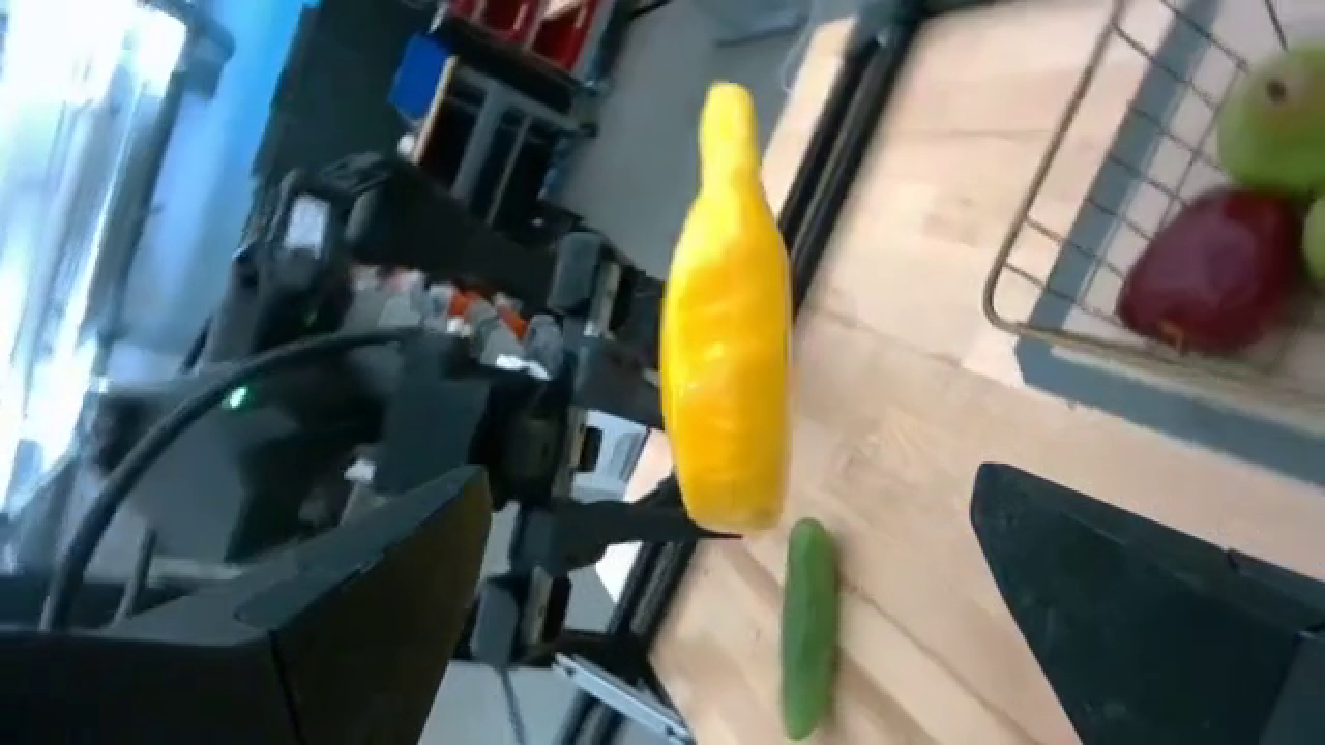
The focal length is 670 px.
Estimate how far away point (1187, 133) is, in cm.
40.8
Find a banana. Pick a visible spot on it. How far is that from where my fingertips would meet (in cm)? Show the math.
Where the fingertips would meet: at (730, 490), depth ~ 10.9 cm
Banana: at (725, 334), depth ~ 15.8 cm
Forward = object depth - fingertip depth = 15.8 - 10.9 = 4.9 cm
Right of the fingertips ~ 0.4 cm
Down from the fingertips ~ -2.8 cm
Total distance = sqrt(forward**2 + right**2 + down**2) = sqrt(4.9**2 + 0.4**2 + (-2.8)**2) = 5.7 cm
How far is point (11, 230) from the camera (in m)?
3.55
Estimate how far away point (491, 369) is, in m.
0.25
